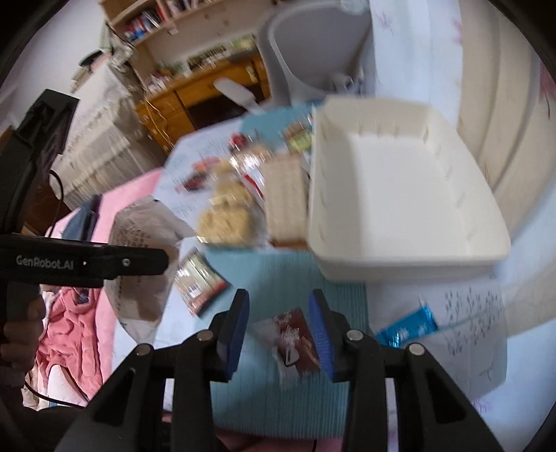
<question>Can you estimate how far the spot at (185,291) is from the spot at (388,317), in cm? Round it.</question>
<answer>28 centimeters</answer>
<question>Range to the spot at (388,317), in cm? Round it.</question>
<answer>22 centimeters</answer>
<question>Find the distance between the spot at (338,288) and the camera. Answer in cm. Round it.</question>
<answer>25 centimeters</answer>
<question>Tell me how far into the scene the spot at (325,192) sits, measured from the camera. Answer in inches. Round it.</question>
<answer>13 inches</answer>
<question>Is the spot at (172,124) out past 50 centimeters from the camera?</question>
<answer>yes</answer>
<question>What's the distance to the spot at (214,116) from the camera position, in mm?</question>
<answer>1420 millimeters</answer>
